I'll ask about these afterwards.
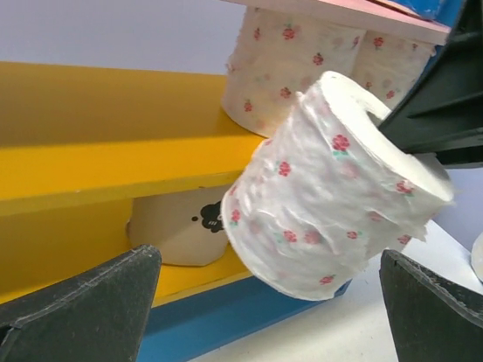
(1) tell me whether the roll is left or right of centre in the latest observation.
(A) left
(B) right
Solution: (B)
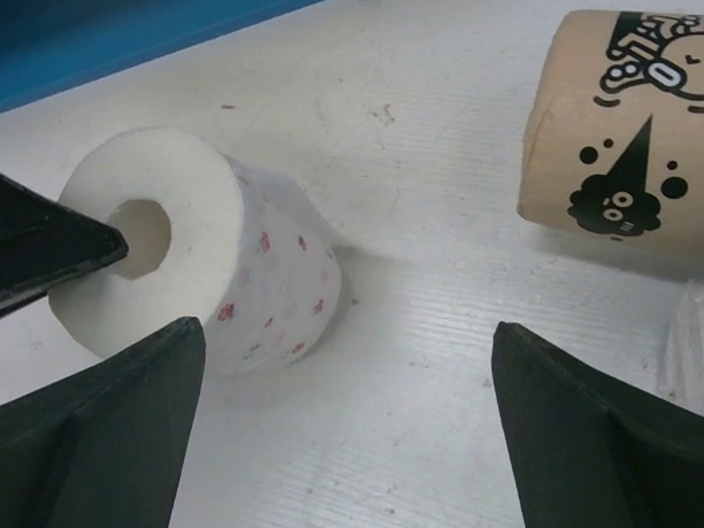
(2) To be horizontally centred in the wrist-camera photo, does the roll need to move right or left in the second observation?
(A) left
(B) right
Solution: (A)
